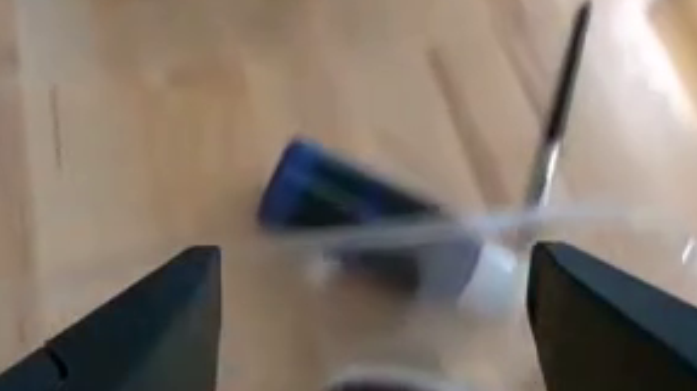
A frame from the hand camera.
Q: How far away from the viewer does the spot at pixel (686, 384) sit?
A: 3.0 in.
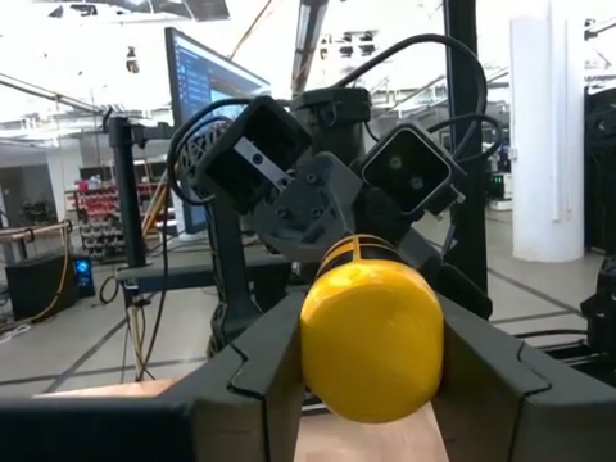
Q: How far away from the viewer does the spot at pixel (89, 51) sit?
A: 189.1 in.
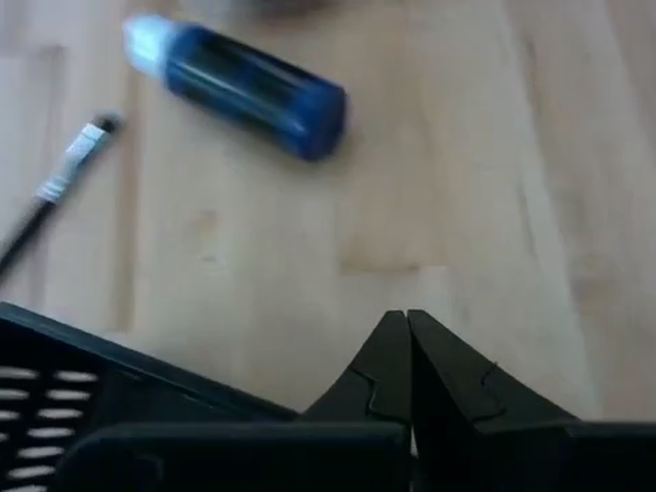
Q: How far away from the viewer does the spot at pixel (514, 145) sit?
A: 7.2 in.
